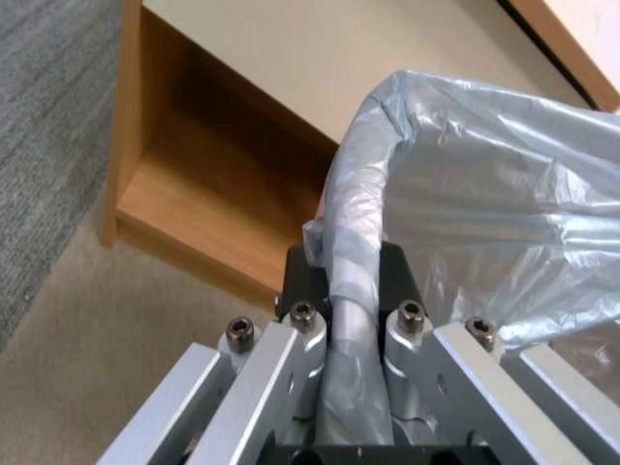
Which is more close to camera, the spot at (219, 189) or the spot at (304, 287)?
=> spot at (304, 287)
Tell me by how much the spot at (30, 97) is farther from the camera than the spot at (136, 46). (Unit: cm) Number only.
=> 18.6
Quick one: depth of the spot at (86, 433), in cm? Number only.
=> 33.0
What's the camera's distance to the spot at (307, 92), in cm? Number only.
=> 28.5
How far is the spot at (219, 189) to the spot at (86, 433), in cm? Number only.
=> 27.7
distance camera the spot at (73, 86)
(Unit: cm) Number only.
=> 50.8
